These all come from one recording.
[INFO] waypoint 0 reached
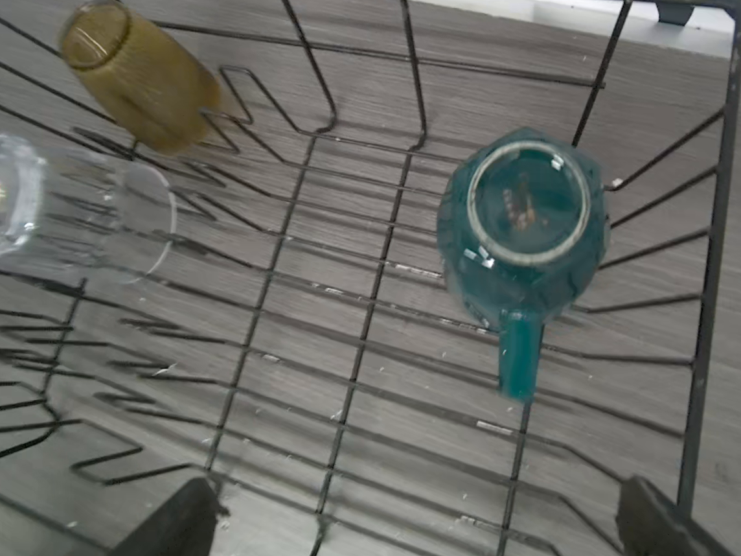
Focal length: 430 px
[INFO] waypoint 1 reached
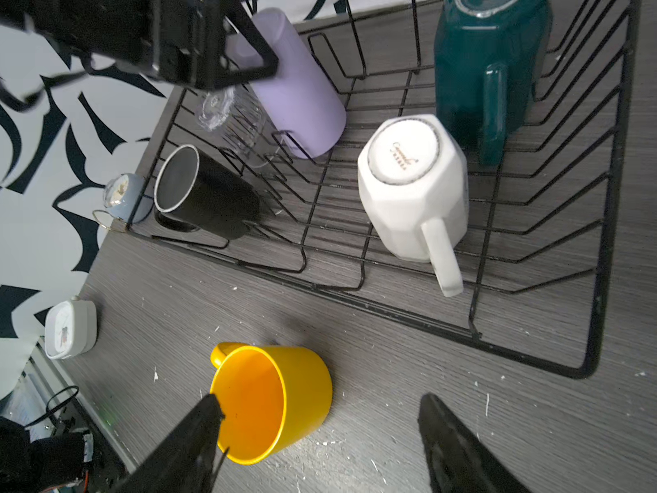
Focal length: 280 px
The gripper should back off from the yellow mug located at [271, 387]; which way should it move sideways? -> right
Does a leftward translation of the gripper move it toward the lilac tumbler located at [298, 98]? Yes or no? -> yes
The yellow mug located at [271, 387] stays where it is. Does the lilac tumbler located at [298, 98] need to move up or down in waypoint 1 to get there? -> down
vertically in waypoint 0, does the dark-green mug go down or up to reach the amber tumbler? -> up
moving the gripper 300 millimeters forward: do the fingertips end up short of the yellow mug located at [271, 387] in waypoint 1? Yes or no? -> no
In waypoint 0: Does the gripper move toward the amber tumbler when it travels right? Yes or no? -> no
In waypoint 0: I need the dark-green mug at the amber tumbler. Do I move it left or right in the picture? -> left
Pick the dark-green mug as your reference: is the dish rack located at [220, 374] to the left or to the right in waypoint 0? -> left
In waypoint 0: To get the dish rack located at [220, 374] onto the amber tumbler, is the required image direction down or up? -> up
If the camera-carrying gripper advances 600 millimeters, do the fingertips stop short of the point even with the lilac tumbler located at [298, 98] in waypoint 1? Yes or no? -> no
